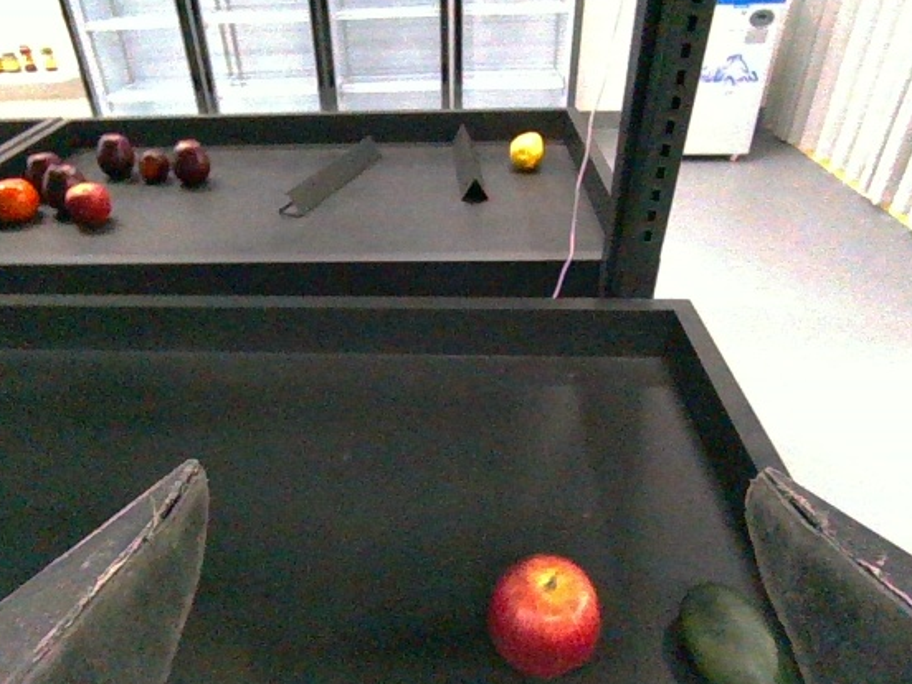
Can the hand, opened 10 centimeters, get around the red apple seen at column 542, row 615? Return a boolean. true
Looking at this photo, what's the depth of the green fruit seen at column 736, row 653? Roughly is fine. 45 centimeters
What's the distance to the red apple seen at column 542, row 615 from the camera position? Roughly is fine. 46 centimeters
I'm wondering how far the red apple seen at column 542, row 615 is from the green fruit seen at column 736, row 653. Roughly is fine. 13 centimeters
